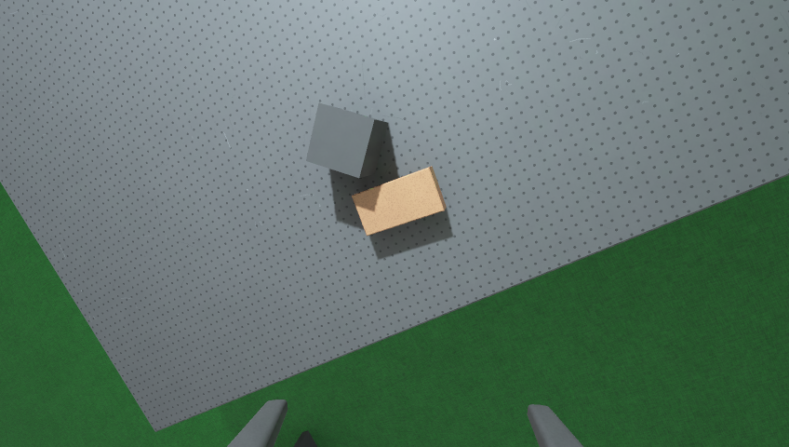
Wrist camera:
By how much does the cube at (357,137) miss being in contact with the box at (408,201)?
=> 1 centimeter
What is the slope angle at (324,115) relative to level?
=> 0 degrees
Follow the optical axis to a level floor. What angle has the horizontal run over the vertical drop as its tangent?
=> 17 degrees
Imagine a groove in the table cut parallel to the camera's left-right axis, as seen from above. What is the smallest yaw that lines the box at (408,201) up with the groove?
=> 21 degrees
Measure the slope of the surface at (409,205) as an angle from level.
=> 0 degrees
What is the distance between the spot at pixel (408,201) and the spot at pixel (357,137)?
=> 7 centimeters
